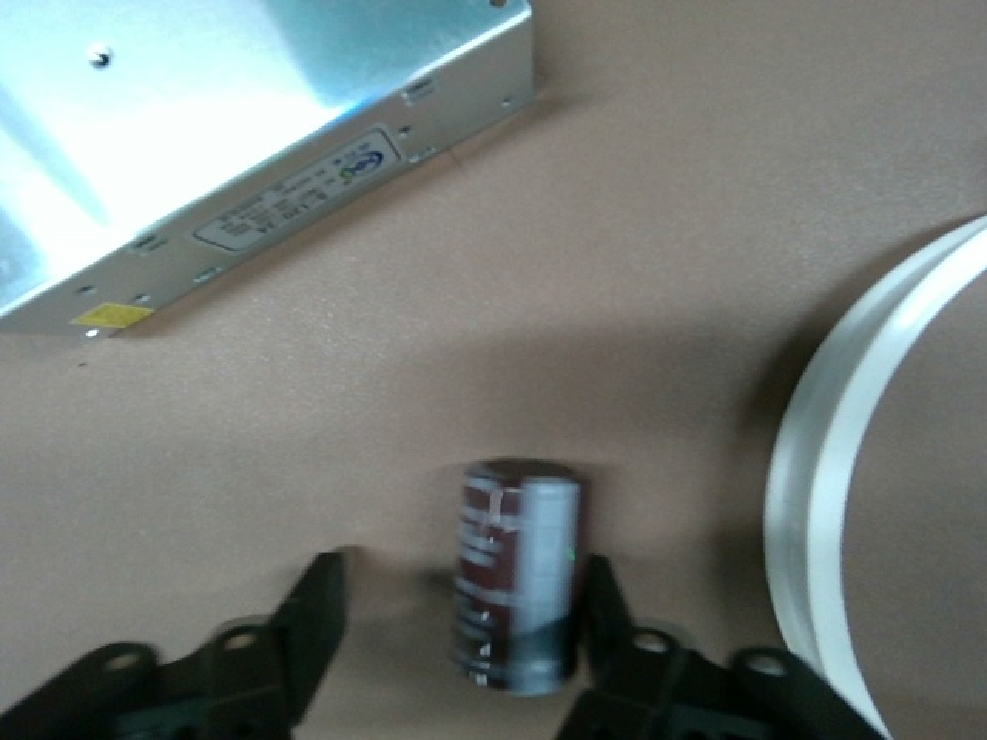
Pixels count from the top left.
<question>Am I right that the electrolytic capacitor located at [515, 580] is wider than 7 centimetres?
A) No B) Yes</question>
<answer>A</answer>
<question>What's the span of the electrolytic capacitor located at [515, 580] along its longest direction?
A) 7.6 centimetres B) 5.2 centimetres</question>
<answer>B</answer>
